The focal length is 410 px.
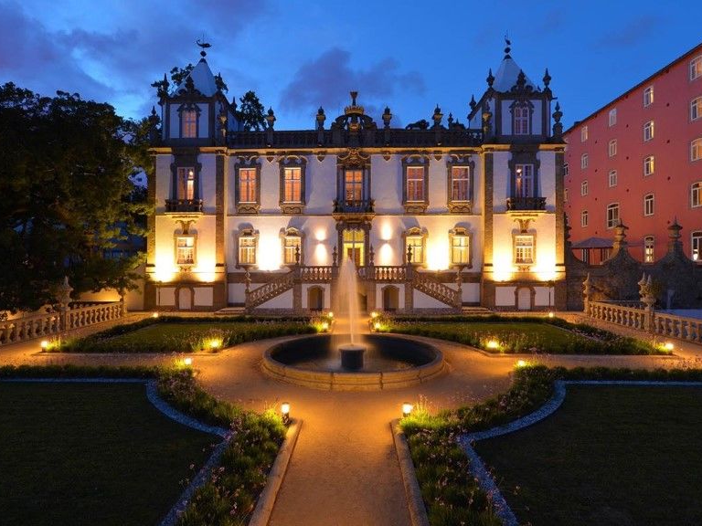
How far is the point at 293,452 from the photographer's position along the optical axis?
6920mm

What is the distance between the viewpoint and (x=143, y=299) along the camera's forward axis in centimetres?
2694

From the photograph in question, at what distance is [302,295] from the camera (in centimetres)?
2565

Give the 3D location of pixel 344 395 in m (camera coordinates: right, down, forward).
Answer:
(-0.17, 3.18, 9.88)

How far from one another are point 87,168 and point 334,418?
1913 centimetres

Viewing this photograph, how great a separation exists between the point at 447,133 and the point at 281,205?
1215 cm

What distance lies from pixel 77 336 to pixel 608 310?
26049 mm

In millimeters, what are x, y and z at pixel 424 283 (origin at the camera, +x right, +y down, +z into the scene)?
(4566, 1276, 25758)

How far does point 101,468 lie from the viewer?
6098 millimetres

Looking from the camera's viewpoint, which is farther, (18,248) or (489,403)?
(18,248)

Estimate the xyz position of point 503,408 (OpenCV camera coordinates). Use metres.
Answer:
(3.13, 3.00, 8.53)

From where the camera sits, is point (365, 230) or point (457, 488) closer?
point (457, 488)

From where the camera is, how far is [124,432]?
749 centimetres

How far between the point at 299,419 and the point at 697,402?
8.89 metres

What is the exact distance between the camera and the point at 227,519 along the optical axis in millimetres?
4688

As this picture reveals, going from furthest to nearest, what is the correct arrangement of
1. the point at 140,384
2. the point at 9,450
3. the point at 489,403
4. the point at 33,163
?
the point at 33,163 > the point at 140,384 > the point at 489,403 > the point at 9,450

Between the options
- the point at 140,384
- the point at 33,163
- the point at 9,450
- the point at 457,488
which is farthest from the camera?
the point at 33,163

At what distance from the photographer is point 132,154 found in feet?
74.9

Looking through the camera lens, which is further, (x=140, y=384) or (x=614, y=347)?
(x=614, y=347)

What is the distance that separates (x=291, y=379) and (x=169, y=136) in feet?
74.4

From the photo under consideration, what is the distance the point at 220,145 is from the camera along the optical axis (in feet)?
88.9

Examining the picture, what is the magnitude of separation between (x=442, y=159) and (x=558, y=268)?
10.3m

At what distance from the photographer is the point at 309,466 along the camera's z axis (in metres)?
6.46
